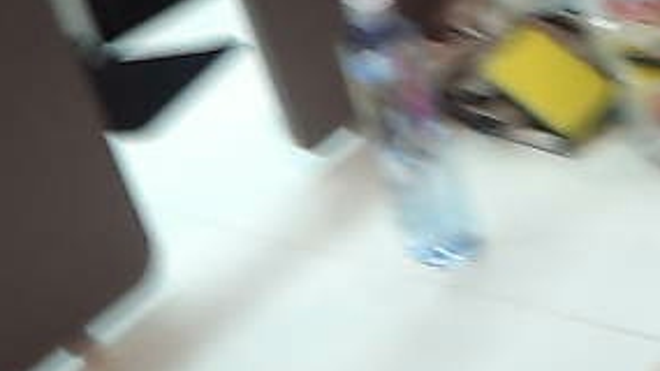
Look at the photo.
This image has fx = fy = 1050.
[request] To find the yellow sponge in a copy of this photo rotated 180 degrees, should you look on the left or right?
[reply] left
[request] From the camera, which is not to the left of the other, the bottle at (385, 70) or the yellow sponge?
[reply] the yellow sponge
